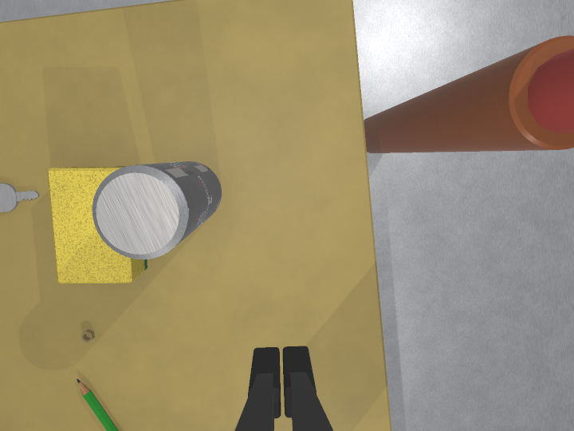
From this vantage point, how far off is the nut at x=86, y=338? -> 36.8cm
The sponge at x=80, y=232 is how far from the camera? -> 31.5cm
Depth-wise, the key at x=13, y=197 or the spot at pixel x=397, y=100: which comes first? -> the key at x=13, y=197
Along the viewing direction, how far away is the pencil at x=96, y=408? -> 37.2cm
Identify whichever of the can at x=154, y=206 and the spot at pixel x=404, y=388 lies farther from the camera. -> the spot at pixel x=404, y=388
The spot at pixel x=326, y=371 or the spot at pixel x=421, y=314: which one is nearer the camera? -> the spot at pixel x=326, y=371
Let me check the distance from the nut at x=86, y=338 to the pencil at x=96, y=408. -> 6.7cm
